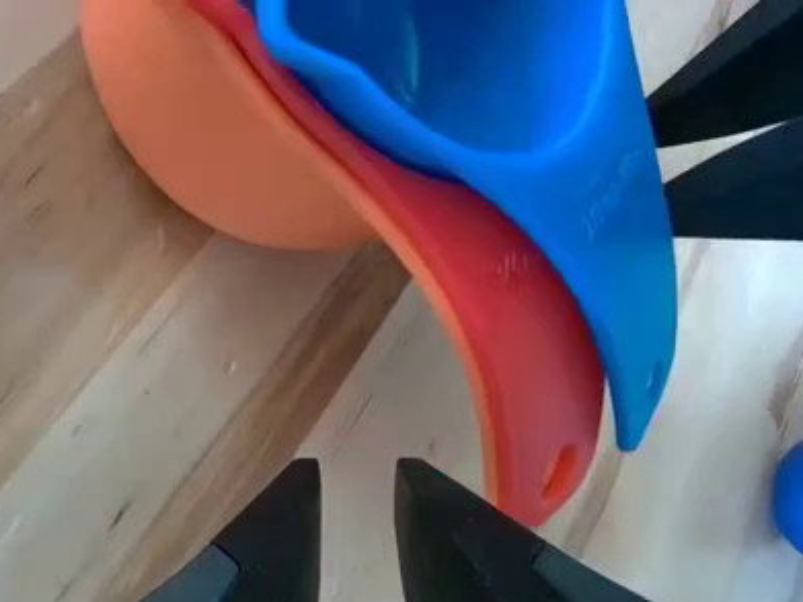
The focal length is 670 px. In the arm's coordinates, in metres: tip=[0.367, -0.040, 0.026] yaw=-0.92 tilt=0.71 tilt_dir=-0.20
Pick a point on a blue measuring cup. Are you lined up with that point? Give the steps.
Blue measuring cup: at (485, 85)
Spot straight below the gripper: (257, 480)
Gap right in the picture ≈ 0.016 m
Gap up in the picture ≈ 0.068 m
Picture right, in the arm's axes = (cos(yaw), sin(yaw)) = (cos(-0.92), sin(-0.92)) = (0.606, -0.796)
Picture up, in the arm's axes = (-sin(yaw), cos(yaw)) = (0.796, 0.606)
Move = gap right × picture right + gap up × picture up = 0.016 × (0.606, -0.796) + 0.068 × (0.796, 0.606) = (0.064, 0.028) m
Target = tip + move = (0.367, -0.040) + (0.064, 0.028) = (0.431, -0.012) m
Length of the move = √(0.064² + 0.028²) = 0.070 m
Lined up (within 0.02 m)? 0.070 ≥ 0.02, so no
